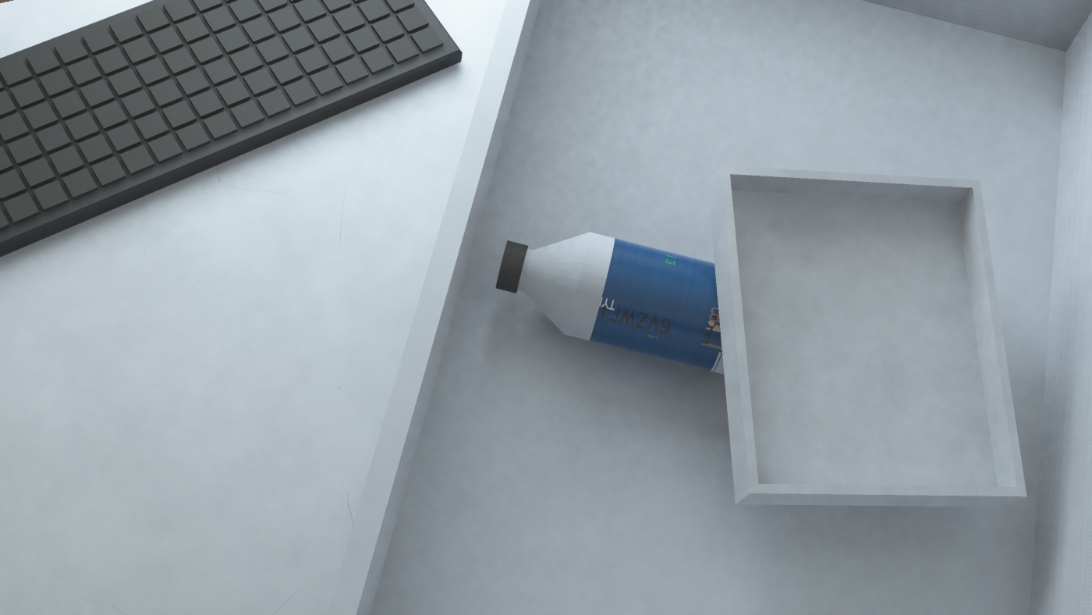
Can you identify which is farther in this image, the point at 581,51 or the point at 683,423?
the point at 581,51

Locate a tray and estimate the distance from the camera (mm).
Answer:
[861,341], 990 mm

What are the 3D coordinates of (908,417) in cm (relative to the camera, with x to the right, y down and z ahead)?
(21.2, 6.4, 98.0)

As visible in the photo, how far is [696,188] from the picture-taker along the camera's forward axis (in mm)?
1101

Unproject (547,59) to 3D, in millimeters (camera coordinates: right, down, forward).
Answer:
(1, -168, 1138)

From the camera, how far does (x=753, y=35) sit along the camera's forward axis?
1.17 metres

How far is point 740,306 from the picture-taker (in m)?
0.96

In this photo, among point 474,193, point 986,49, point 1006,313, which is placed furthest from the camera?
point 986,49

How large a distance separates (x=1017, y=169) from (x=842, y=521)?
0.994ft

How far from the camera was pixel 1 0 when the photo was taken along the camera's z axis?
7.327 ft

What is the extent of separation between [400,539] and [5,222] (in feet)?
1.01

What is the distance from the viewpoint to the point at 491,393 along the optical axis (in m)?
1.01

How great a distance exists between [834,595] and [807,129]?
331 millimetres

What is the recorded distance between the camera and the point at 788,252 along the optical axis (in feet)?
3.28

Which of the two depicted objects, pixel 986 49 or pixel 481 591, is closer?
pixel 481 591

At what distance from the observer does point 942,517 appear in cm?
100.6

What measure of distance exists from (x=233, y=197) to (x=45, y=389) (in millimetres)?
171

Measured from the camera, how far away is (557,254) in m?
1.00
